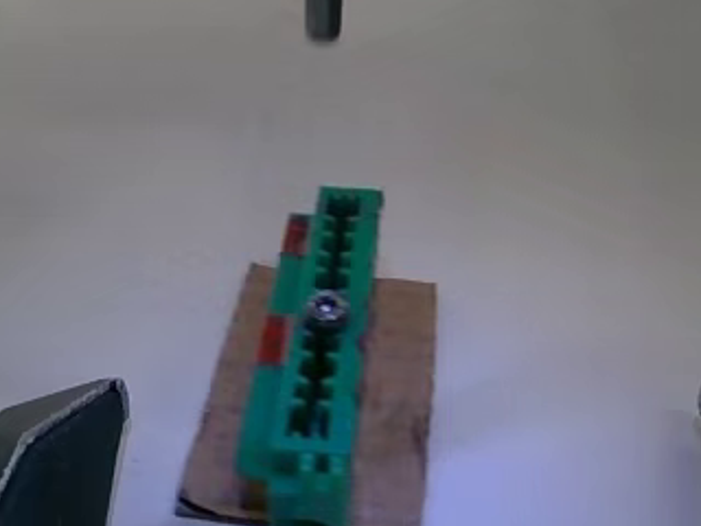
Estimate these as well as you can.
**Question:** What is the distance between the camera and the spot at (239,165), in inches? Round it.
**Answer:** 6 inches.

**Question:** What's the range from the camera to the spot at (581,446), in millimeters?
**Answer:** 108 millimeters.

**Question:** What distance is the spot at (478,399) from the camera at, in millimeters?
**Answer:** 113 millimeters.

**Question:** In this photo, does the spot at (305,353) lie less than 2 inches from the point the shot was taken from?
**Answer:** No.

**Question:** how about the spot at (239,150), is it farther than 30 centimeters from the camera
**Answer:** No.

